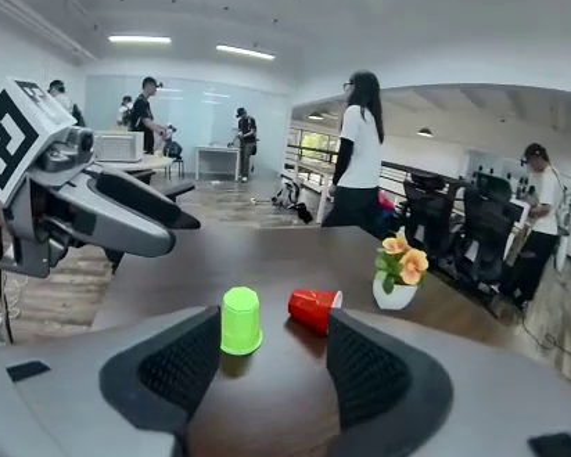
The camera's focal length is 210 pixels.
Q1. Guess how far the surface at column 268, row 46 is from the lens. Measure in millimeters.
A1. Close to 3767 mm.

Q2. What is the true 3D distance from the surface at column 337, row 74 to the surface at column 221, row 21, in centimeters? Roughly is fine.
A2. Around 271 cm.

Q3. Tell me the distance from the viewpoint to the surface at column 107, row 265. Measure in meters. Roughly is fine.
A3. Around 1.32 m.

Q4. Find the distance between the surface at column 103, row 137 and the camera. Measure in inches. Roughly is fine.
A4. About 50 in.

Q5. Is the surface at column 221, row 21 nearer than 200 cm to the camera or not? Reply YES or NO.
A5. NO.

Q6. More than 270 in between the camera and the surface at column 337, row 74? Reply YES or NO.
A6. NO.

